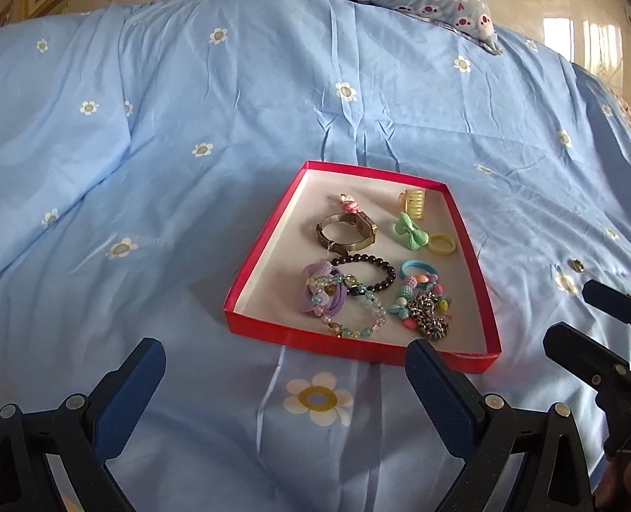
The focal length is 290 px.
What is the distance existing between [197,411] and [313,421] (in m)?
0.082

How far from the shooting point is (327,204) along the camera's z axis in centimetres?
36.6

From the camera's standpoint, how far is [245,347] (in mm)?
209

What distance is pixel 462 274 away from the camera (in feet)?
0.887

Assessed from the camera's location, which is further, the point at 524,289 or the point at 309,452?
the point at 524,289

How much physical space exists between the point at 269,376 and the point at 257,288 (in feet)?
0.277

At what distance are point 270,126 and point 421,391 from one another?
0.570 m

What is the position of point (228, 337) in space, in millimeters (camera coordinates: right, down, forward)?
(-70, 66, 216)

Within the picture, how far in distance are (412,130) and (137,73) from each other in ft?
2.304

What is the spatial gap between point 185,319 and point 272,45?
0.584 m

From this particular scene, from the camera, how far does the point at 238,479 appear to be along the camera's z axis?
13.7cm

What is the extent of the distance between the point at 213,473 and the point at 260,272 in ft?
0.590

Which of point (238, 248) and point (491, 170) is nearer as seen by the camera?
point (238, 248)

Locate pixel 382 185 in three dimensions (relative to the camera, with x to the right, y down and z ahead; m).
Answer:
(0.099, -0.103, 0.403)

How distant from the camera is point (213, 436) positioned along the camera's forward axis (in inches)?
6.16

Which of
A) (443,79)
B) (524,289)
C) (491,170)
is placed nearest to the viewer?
(524,289)

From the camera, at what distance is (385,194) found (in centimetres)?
39.4

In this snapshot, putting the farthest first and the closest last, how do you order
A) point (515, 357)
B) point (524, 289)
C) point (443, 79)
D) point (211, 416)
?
point (443, 79)
point (524, 289)
point (515, 357)
point (211, 416)

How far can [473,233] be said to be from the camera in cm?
33.6

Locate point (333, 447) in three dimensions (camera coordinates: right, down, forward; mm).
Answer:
(14, 115, 143)

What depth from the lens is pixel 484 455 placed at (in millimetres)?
46

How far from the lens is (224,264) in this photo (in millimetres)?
281

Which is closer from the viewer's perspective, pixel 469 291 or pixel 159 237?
pixel 469 291
